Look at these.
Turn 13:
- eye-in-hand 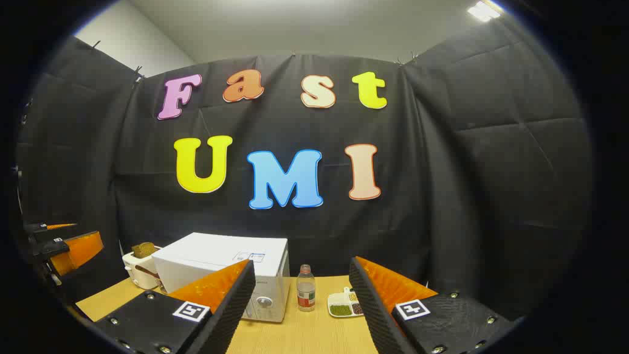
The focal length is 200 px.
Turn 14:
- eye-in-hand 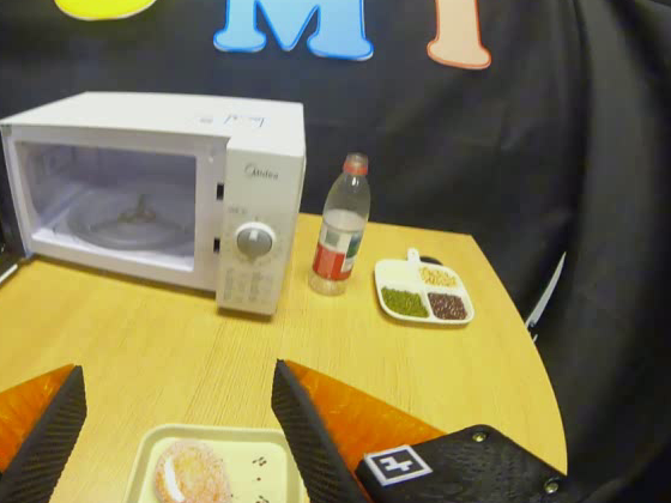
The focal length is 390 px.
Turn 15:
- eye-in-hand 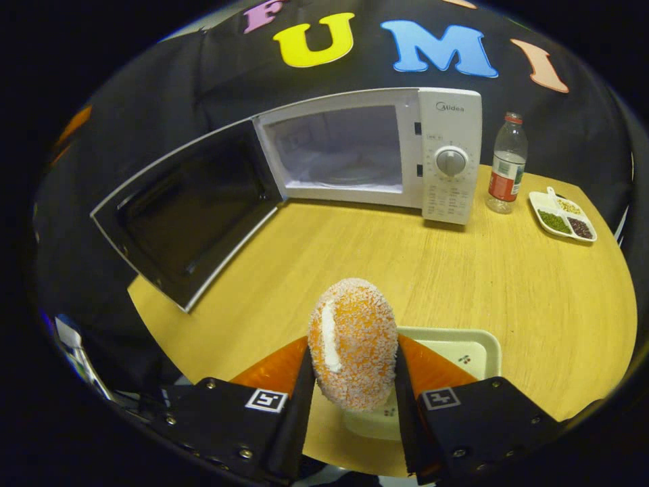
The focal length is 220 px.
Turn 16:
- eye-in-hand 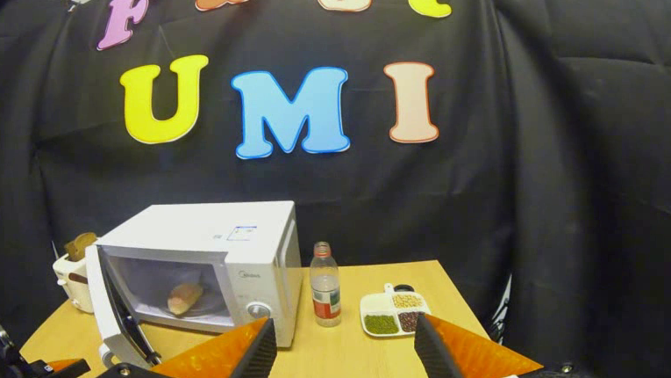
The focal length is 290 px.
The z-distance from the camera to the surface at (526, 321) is 628 mm.
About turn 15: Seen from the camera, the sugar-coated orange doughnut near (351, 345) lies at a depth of 105 mm.
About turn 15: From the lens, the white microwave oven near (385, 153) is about 347 mm away.
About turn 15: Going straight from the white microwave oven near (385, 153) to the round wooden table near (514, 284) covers 322 mm.
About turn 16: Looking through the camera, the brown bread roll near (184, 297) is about 516 mm away.
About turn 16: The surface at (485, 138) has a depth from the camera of 818 mm.
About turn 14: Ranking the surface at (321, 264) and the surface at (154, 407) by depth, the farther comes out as the surface at (321, 264).
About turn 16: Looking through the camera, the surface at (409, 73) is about 792 mm away.
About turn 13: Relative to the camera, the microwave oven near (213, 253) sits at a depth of 505 mm.
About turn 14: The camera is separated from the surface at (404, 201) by 893 mm.
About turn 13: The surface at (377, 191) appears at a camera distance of 911 mm.
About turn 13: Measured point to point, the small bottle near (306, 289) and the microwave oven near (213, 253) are 318 mm apart.
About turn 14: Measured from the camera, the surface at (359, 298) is 586 mm away.
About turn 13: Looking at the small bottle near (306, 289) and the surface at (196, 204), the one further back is the surface at (196, 204).
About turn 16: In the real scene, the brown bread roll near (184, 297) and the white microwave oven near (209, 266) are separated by 164 mm, point to point.
